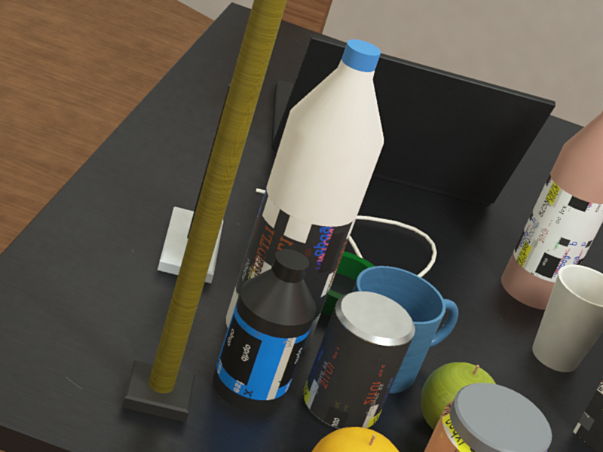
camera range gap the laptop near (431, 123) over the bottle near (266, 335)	0.42 metres
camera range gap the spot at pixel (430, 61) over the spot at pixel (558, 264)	2.48 metres
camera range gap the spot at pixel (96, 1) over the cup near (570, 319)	2.86 metres
